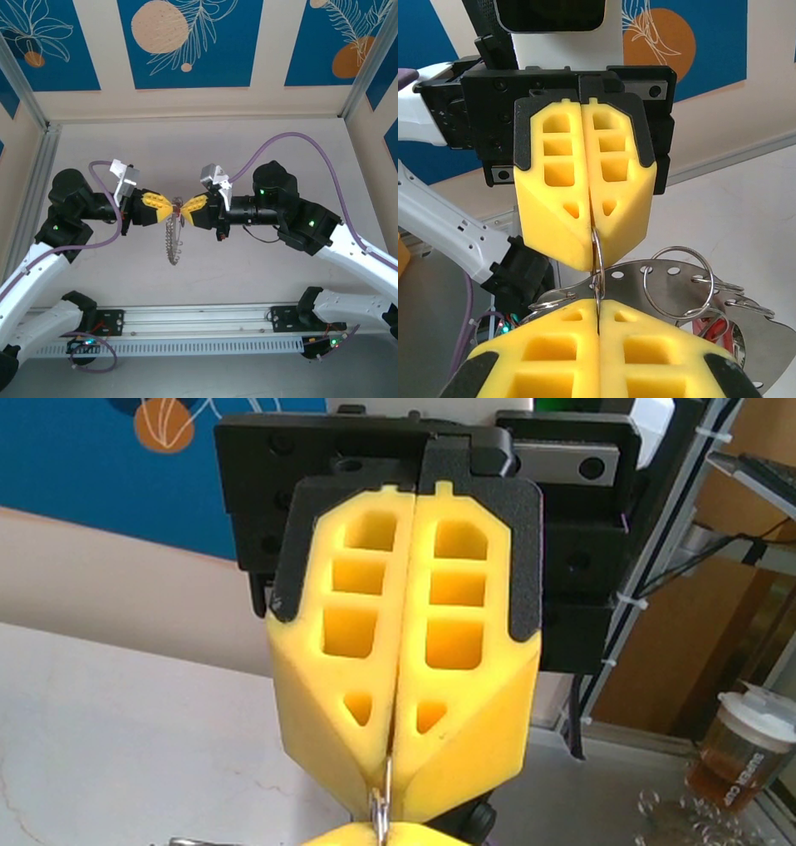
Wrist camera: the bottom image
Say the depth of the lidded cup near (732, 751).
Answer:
About 80 cm.
